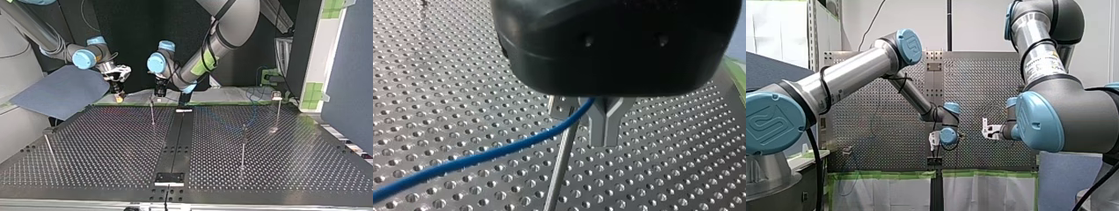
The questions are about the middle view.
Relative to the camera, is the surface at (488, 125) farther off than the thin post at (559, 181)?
Yes.
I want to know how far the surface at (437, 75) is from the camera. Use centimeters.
Roughly 41.2 cm.
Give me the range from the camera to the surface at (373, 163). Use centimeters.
Roughly 27.6 cm.
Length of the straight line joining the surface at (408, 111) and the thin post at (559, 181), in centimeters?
Roughly 19.2 cm.
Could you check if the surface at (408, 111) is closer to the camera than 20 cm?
No.
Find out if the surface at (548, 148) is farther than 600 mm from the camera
No.
